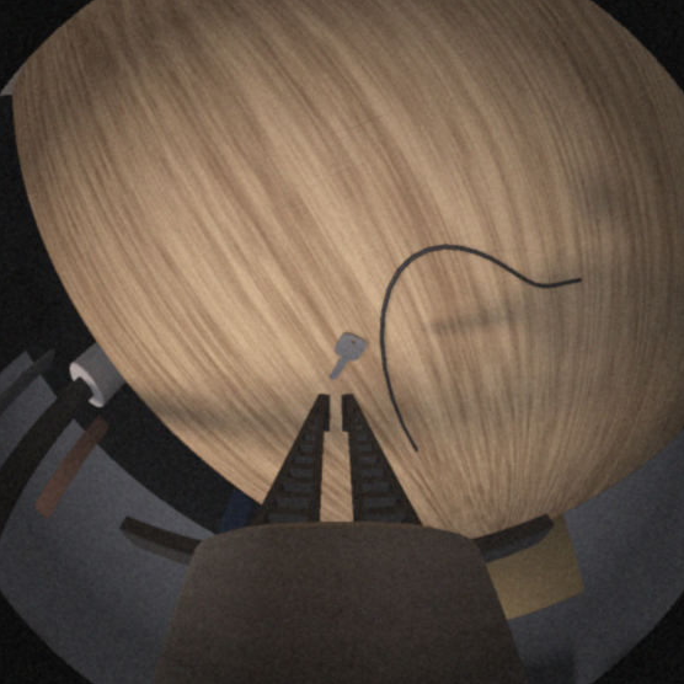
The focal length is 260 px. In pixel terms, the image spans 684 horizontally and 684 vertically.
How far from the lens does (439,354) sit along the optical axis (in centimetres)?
21.0

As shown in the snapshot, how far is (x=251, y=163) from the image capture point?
145mm

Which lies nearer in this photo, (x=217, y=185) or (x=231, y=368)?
(x=217, y=185)

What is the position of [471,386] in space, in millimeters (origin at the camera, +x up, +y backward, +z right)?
(-42, -225, 122)

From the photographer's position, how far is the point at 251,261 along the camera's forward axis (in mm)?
183

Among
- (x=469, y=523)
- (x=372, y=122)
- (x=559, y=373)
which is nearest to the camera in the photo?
(x=372, y=122)

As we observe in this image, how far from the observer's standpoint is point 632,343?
0.176 m

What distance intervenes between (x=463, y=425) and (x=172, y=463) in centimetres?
285.2

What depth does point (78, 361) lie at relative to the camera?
263 mm

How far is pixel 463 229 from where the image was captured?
157 millimetres

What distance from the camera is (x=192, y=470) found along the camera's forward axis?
2.088m

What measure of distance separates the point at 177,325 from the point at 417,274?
0.718 ft

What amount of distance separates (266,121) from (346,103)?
5.5 centimetres

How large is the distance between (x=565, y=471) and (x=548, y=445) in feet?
0.480

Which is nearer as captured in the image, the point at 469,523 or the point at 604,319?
the point at 604,319

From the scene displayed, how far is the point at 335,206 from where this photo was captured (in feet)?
0.520

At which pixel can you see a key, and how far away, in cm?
[347,351], 21.2 cm

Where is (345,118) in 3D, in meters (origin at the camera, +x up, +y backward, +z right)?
(0.143, -0.126, 0.002)
